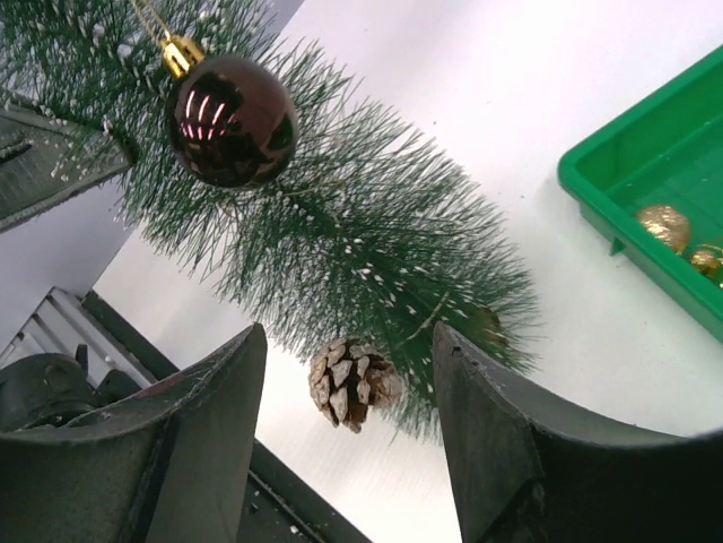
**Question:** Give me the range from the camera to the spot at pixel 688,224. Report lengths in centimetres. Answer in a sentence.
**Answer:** Along the camera's viewing axis, the spot at pixel 688,224 is 29.3 centimetres out.

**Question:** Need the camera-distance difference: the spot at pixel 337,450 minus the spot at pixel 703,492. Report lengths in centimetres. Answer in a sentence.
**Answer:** Measured from the camera, the spot at pixel 337,450 sits behind the spot at pixel 703,492 by 31.2 centimetres.

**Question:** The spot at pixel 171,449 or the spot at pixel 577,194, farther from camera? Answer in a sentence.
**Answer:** Of the spot at pixel 171,449 and the spot at pixel 577,194, the one with the larger depth is the spot at pixel 577,194.

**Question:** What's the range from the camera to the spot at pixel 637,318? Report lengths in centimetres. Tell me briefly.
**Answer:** The spot at pixel 637,318 sits 30.2 centimetres from the camera.

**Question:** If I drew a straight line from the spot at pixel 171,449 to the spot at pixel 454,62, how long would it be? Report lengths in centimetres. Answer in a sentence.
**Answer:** The spot at pixel 454,62 lies at a distance from the spot at pixel 171,449 of about 49.8 centimetres.

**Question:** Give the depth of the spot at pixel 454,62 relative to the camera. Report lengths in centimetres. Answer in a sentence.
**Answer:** The spot at pixel 454,62 appears at a camera distance of 47.7 centimetres.

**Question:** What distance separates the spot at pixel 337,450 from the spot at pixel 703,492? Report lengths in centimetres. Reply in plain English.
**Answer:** Straight-line distance, the spot at pixel 337,450 to the spot at pixel 703,492: 33.8 centimetres.

